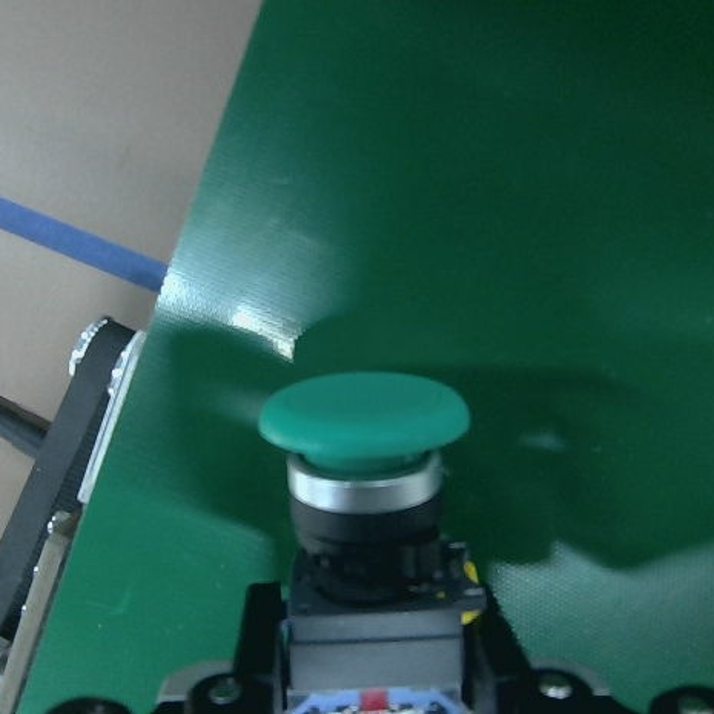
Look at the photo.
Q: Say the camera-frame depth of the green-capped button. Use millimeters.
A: 130 mm
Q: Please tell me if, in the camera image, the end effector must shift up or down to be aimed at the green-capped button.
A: Up
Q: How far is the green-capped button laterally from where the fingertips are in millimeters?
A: Left: 2 mm
